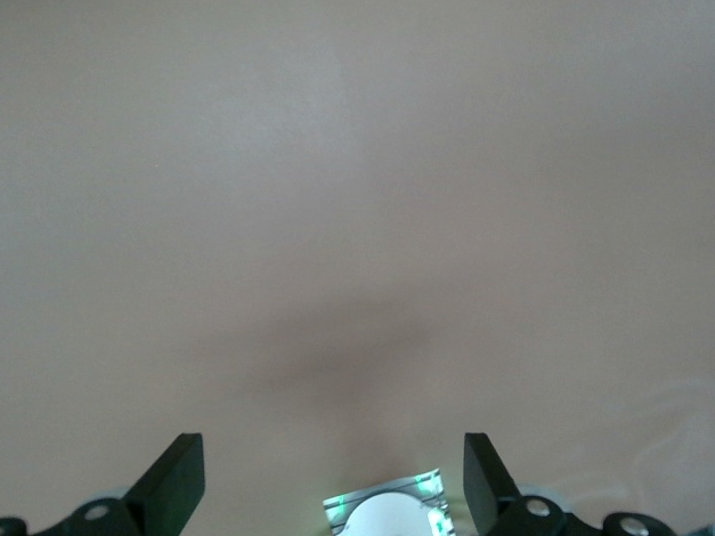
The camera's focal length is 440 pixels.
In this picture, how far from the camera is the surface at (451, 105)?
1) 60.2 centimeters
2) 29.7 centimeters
1
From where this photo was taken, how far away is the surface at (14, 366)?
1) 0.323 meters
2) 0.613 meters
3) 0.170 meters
2
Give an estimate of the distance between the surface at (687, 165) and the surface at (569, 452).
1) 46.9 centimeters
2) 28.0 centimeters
1
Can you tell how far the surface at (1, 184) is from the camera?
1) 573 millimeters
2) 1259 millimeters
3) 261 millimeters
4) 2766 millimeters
1
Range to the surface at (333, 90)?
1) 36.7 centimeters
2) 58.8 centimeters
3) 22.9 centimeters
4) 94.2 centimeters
2
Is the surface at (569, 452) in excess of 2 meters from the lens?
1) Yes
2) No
2
